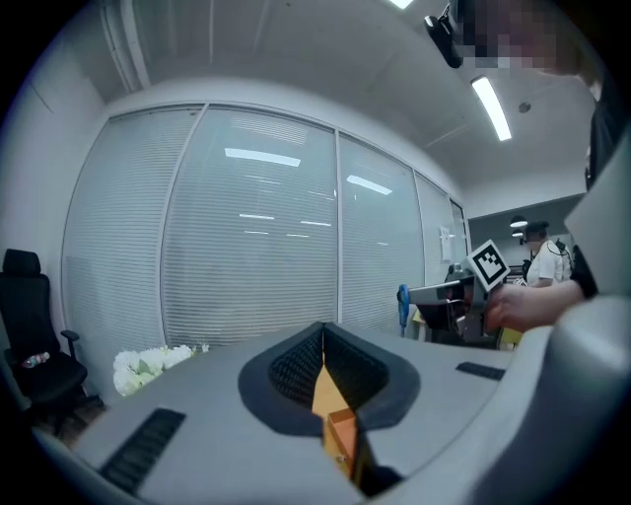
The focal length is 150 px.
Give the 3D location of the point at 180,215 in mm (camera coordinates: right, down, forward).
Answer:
(-773, -206, 659)

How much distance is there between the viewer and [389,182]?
4.288ft

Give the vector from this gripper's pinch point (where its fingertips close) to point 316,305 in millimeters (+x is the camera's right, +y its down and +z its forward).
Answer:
(-10, 290, 812)

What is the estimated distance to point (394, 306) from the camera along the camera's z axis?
118.7 centimetres

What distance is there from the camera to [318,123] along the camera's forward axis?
1041 mm

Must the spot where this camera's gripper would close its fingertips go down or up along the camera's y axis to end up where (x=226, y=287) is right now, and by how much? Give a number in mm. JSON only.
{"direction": "down", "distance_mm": 144}

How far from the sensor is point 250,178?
832 millimetres

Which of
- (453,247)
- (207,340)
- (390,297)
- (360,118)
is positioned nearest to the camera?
(207,340)

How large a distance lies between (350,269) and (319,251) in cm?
26.4

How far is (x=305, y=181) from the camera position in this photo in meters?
0.967

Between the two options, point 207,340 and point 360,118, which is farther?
point 360,118

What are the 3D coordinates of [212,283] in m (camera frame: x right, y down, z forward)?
(-0.573, 0.174, 0.710)

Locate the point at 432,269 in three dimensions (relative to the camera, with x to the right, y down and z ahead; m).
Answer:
(1.340, 0.210, 1.480)

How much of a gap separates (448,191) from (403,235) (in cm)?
174.7

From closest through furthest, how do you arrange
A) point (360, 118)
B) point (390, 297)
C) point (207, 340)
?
1. point (207, 340)
2. point (390, 297)
3. point (360, 118)

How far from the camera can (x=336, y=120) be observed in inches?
44.97

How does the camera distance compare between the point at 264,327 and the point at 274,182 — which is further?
the point at 274,182

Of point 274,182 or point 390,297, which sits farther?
point 390,297

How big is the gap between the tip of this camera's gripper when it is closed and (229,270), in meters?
0.811

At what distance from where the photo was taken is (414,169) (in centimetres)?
152.6

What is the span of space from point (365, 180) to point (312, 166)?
1.585ft

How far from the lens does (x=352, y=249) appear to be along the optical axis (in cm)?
105.5

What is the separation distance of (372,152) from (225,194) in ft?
4.453

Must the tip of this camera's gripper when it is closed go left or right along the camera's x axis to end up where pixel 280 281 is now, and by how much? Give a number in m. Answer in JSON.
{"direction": "left", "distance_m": 0.224}

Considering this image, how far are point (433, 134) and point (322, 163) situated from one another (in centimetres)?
273.0

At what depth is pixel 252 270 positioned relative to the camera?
2.627 ft

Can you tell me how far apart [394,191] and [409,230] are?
0.412 metres
